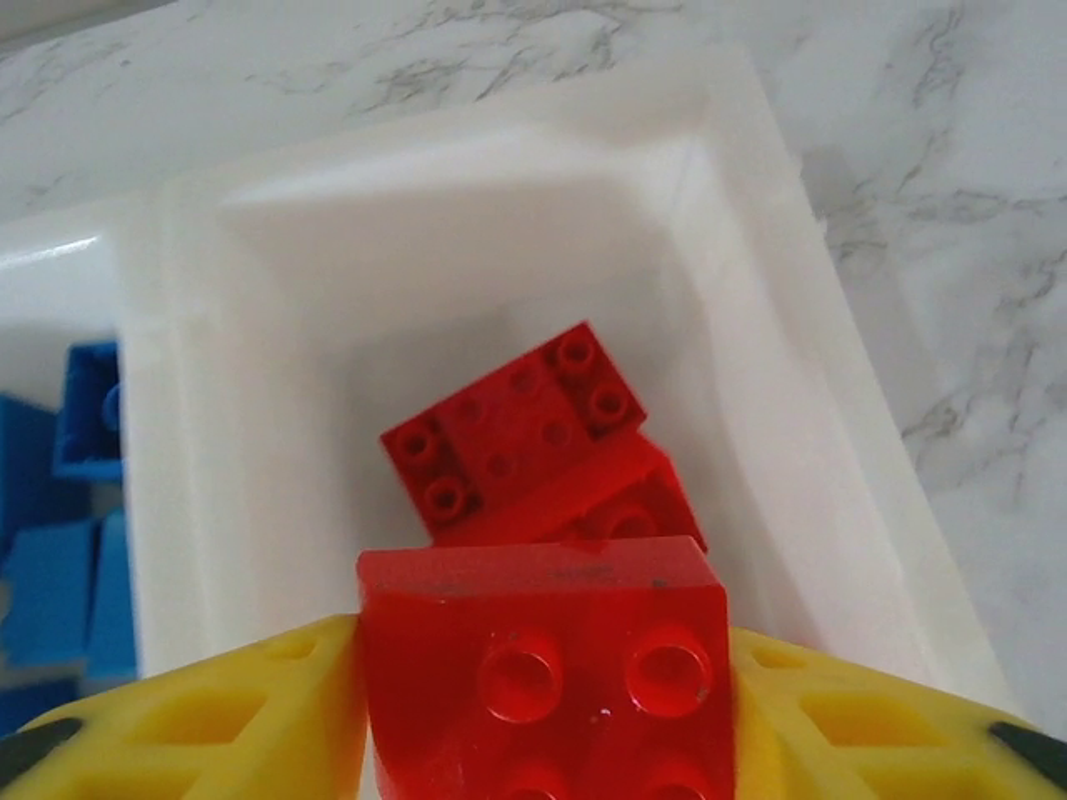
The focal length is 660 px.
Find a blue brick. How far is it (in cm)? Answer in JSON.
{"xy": [45, 574], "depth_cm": 15.6}
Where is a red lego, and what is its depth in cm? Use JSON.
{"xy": [557, 670], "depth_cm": 7.6}
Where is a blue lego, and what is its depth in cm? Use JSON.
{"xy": [87, 437], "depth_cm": 15.5}
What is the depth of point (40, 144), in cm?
23.1
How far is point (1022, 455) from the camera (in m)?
0.18
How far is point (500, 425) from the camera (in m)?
0.17
